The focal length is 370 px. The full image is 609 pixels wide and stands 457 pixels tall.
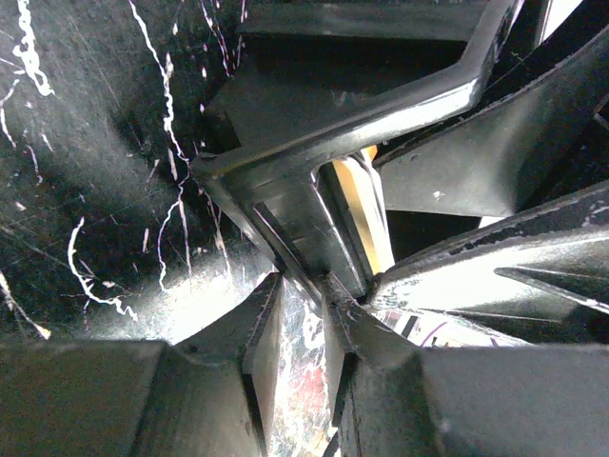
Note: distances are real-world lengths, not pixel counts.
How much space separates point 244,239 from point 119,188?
0.203ft

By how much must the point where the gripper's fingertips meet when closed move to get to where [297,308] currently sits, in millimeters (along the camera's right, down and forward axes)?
(-3, 26, 69)

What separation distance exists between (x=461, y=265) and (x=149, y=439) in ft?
0.278

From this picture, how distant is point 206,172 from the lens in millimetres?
87

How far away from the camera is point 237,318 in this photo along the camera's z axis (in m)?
0.094

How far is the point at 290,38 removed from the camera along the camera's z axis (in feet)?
0.360

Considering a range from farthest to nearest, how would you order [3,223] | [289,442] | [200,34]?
[289,442], [200,34], [3,223]

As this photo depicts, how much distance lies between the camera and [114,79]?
0.091 m

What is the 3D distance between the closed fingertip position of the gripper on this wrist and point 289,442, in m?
0.185

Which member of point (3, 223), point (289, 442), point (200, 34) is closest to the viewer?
point (3, 223)

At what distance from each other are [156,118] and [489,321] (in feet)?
0.386

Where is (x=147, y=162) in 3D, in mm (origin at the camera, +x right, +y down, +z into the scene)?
(-45, -20, 106)

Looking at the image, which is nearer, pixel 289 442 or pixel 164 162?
pixel 164 162

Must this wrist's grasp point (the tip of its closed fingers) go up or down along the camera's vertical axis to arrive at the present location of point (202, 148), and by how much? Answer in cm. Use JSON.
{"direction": "up", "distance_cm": 4.7}

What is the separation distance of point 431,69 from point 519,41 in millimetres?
121

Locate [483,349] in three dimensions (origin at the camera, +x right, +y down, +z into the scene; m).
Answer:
(0.016, 0.011, 0.034)

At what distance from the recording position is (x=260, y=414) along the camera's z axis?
0.272 ft

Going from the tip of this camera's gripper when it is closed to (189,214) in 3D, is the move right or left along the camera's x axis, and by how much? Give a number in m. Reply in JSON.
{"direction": "left", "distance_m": 0.037}

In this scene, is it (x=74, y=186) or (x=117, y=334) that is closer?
(x=74, y=186)

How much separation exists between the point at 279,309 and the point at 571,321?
9.5 centimetres

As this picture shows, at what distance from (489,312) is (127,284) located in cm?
11.2

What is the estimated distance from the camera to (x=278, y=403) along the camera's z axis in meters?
0.233

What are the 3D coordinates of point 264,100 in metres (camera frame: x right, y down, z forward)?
(-0.012, -0.038, 0.106)

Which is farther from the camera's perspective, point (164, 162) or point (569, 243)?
point (164, 162)

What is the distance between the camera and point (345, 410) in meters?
0.074

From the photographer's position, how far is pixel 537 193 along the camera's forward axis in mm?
150

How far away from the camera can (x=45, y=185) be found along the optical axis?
0.085 m
